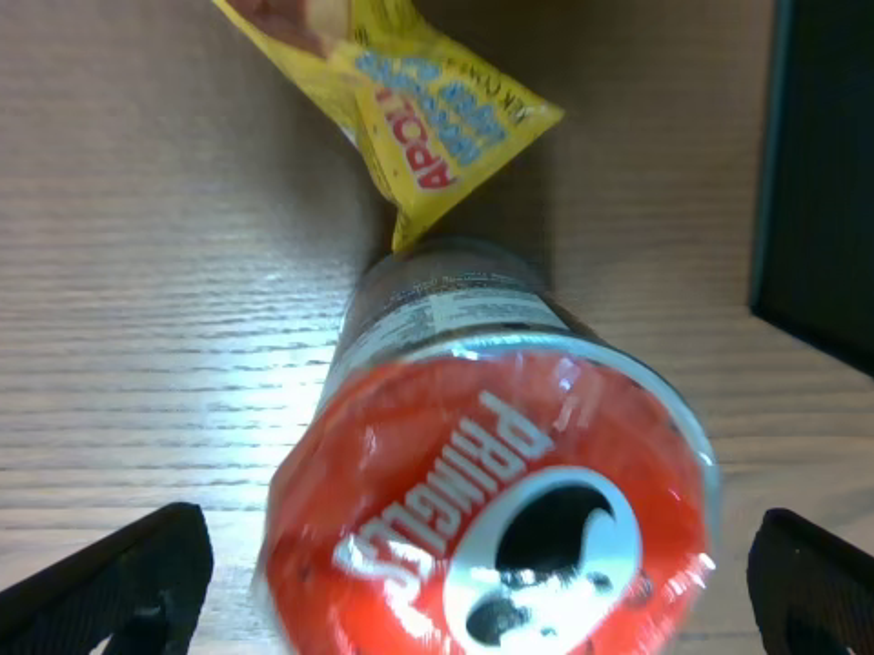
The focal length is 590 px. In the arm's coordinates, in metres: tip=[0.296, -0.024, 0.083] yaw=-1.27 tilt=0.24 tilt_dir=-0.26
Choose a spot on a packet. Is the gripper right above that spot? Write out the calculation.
Packet: pixel (437, 117)
Spot straight below the gripper: (470, 537)
Gap right in the image: about -0.001 m
Gap up in the image: about 0.069 m
Image right, in the arm's axes = (cos(yaw), sin(yaw)) = (cos(-1.27), sin(-1.27)) = (0.296, -0.955)
Image up, in the arm's axes = (-sin(yaw), cos(yaw)) = (0.955, 0.296)
Move = gap right * image right + gap up * image up = -0.001 * (0.296, -0.955) + 0.069 * (0.955, 0.296) = (0.066, 0.021) m
Target = tip + move = (0.296, -0.024) + (0.066, 0.021) = (0.362, -0.003) m
Length of the move = sqrt(0.066^2 + 0.021^2) = 0.069 m
Lined up (within 0.02 m)? 0.069 >= 0.02, so no
